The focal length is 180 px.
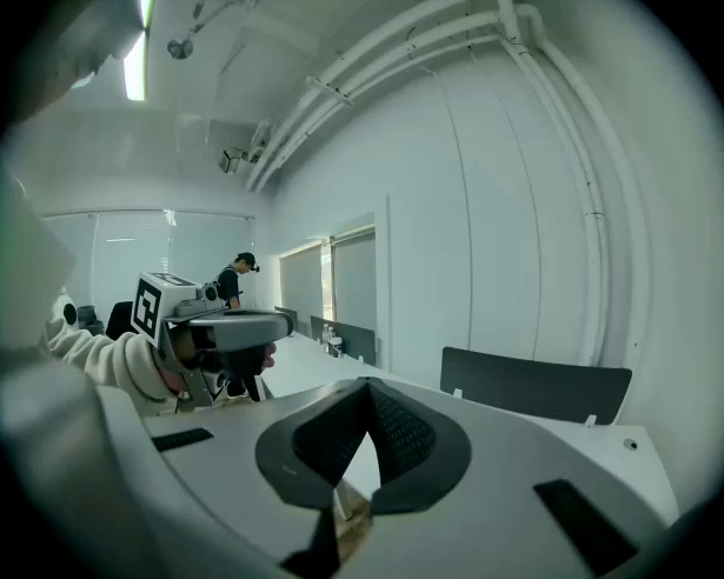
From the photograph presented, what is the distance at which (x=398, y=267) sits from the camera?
1.04m

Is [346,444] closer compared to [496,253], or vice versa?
[346,444]

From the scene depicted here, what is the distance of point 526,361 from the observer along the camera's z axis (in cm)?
49.5

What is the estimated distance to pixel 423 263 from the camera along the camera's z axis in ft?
3.04

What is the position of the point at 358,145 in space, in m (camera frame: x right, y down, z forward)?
(-0.036, -1.156, 1.197)

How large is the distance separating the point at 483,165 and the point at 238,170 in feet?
10.42

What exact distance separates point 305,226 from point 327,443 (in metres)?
1.95

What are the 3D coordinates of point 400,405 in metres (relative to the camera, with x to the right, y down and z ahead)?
(0.018, 0.055, 0.075)

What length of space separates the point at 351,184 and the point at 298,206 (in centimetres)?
90.3

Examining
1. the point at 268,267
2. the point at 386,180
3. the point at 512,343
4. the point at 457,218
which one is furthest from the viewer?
the point at 268,267

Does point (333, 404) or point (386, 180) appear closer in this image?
point (333, 404)

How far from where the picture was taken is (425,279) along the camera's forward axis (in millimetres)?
923

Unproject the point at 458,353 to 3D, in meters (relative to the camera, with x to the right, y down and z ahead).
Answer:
(0.426, 0.285, 0.700)

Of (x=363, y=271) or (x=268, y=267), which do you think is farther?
(x=268, y=267)

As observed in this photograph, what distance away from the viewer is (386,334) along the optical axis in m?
1.10

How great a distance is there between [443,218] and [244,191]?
2.92m

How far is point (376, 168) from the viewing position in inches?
43.11

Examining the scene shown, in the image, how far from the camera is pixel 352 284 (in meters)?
1.57

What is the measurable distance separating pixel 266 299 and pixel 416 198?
263.9 cm

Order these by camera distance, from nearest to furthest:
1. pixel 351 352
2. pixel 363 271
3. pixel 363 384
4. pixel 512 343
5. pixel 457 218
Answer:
pixel 363 384 < pixel 512 343 < pixel 457 218 < pixel 351 352 < pixel 363 271

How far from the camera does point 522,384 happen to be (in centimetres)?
50.1

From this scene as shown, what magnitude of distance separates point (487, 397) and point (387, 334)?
25.75 inches

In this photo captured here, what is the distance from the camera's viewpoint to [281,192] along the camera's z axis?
224.3cm
